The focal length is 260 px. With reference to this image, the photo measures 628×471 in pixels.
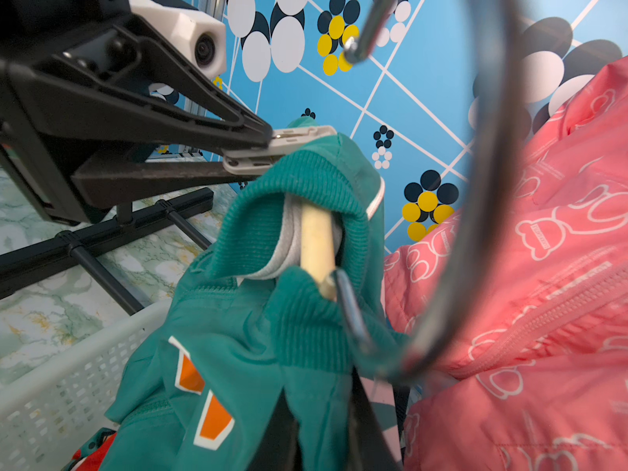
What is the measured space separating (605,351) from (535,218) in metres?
0.09

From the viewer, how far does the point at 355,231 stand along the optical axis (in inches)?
3.60

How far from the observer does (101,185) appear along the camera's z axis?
109mm

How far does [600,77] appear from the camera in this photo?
25.0cm

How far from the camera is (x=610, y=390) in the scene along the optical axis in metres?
0.14

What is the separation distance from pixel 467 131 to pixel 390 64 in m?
0.17

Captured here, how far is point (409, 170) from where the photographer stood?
0.47 metres

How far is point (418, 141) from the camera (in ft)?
1.48

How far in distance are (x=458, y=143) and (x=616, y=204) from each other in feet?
0.89

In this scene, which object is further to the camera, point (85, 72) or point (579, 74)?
point (579, 74)

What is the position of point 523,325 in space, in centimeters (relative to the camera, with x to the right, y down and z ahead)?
(16.2, 6.5, 20.5)

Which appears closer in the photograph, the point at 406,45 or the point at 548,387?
the point at 548,387

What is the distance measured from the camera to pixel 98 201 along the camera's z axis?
0.12m

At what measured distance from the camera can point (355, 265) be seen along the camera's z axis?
0.303 ft

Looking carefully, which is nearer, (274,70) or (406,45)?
(406,45)

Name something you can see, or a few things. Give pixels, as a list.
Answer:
- green jacket (248, 346)
- wooden hanger (315, 241)
- whitish clothespin (291, 143)

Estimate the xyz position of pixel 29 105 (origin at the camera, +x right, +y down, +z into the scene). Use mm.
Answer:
(-94, -40, 85)

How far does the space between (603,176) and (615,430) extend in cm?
15.6
